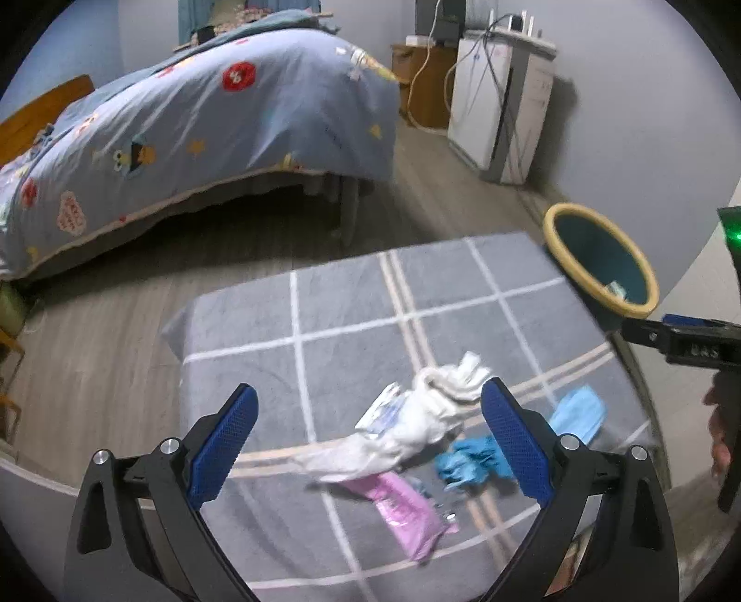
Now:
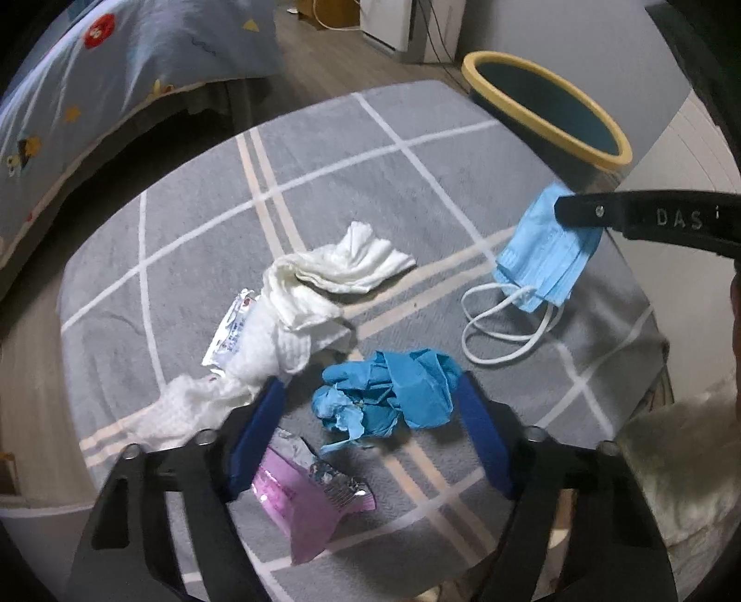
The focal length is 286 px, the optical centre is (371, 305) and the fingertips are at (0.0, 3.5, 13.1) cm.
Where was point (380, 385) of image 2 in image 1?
[487, 452]
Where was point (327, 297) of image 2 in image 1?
[450, 399]
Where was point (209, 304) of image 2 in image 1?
[361, 386]
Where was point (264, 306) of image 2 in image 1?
[416, 399]
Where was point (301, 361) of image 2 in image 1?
[437, 436]
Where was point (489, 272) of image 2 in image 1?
[544, 395]
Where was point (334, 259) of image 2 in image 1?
[456, 376]
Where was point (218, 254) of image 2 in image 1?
[370, 352]
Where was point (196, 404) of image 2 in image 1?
[367, 453]
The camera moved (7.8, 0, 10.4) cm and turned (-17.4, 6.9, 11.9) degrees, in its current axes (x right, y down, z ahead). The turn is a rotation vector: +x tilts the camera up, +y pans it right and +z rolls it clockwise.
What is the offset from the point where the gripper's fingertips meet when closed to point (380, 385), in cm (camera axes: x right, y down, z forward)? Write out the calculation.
Match in image 1: (487, 452)
Lens distortion: too large to triangulate
Depth by eye ≈ 11.8 cm
Right of the camera = (x - centre x) · depth / focal length = (380 - 371) · 11.8 / 286 = 0.4 cm
Down from the camera = (y - centre y) · depth / focal length = (385 - 305) · 11.8 / 286 = 3.3 cm
From the fingertips = (right, down, depth) - fingertips = (0.4, 3.3, 11.8) - (0.0, 3.5, 13.1) = (0.4, -0.2, -1.3) cm
Would the fingertips close on that exact spot? yes
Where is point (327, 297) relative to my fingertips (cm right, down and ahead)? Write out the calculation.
Match in image 1: (450, 399)
Lens distortion: too large to triangulate
Depth by eye ≈ 17.4 cm
Right of the camera = (x - centre x) · depth / focal length = (327 - 371) · 17.4 / 286 = -2.7 cm
Down from the camera = (y - centre y) · depth / focal length = (297 - 305) · 17.4 / 286 = -0.5 cm
From the fingertips = (right, down, depth) - fingertips = (-2.7, -0.5, 17.4) - (0.0, 3.5, 13.1) = (-2.7, -4.0, 4.3) cm
Would the fingertips close on that exact spot? no
